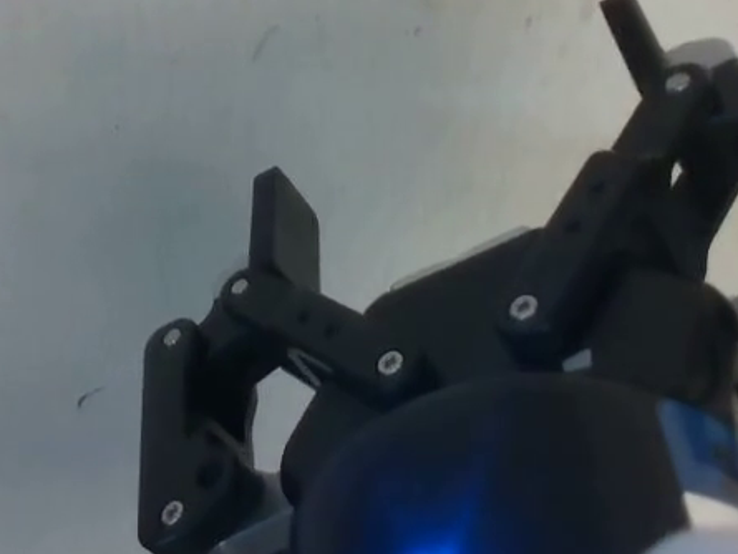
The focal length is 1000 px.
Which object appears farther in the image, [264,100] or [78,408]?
[78,408]

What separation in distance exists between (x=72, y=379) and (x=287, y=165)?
137mm

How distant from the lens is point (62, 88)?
32.1cm

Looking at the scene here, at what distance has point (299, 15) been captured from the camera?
30.8cm

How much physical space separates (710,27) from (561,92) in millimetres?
48

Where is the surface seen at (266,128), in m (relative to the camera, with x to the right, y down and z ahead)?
(-0.034, -0.050, 0.333)

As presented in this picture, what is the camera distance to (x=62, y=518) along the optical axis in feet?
1.507

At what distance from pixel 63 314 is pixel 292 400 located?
9.9 cm

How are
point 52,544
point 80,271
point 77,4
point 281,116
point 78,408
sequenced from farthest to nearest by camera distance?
1. point 52,544
2. point 78,408
3. point 80,271
4. point 281,116
5. point 77,4

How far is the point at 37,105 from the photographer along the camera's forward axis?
12.78 inches

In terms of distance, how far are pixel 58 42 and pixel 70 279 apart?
0.318ft

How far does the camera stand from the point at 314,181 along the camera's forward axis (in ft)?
1.139

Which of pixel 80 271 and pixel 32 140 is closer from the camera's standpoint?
pixel 32 140

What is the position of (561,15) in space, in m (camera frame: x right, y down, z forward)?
(0.059, -0.080, 0.312)

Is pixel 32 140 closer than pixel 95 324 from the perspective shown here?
Yes

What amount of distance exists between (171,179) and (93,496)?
17.8cm

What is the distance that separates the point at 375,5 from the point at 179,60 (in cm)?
6.4

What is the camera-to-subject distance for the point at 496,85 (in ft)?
1.070

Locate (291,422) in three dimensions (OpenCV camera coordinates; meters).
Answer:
(-0.033, 0.061, 0.423)

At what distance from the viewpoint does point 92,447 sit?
1.411 feet

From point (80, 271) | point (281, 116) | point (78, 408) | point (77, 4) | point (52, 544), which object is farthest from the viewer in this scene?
point (52, 544)

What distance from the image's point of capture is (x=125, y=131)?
0.332 metres

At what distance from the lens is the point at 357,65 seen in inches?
12.59
